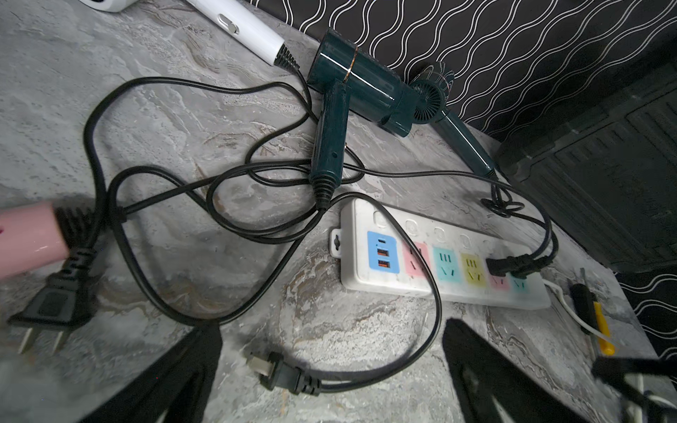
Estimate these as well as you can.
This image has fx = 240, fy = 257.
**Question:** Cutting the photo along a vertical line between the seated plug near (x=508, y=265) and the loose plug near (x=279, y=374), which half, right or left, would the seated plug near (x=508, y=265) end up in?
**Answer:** Right.

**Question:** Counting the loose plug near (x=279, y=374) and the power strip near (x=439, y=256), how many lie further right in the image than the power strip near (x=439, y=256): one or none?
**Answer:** None.

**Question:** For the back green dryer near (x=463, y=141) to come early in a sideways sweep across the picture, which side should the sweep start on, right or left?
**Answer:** Right.

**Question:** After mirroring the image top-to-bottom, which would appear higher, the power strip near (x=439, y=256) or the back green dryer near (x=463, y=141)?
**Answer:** The power strip.

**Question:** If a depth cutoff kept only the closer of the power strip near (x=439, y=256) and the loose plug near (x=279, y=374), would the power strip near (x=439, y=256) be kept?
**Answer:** No.

